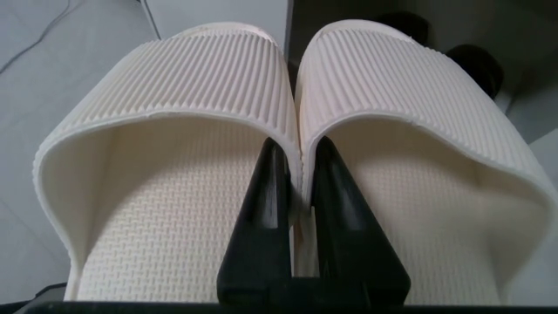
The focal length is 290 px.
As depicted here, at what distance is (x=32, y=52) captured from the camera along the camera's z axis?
1.00 meters

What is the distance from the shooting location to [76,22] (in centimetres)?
107.8

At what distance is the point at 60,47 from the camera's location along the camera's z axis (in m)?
1.01

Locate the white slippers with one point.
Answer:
(200, 104)

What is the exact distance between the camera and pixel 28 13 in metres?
1.11

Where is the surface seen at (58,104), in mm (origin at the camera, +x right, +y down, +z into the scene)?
(-681, -158, 882)

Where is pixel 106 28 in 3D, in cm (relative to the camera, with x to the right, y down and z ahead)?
(-63.0, -46.8, 104.7)

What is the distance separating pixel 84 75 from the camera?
37.20 inches

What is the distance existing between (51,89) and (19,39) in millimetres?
320

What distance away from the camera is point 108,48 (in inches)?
39.67

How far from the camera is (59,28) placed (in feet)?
3.49

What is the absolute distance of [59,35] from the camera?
3.440ft
